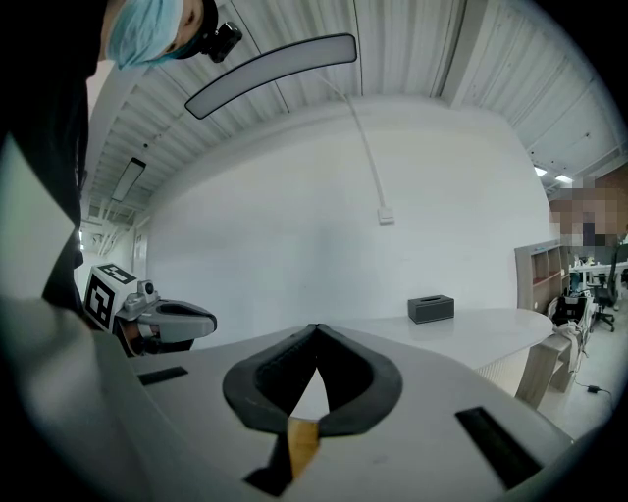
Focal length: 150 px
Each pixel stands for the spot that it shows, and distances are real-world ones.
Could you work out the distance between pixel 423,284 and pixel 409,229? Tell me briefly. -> The straight-line distance between pixel 423,284 and pixel 409,229 is 0.324 m.
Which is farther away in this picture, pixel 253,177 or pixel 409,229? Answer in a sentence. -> Between pixel 253,177 and pixel 409,229, the one lying at greater depth is pixel 253,177.
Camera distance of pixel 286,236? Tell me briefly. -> Pixel 286,236 lies at roughly 0.951 m from the camera.
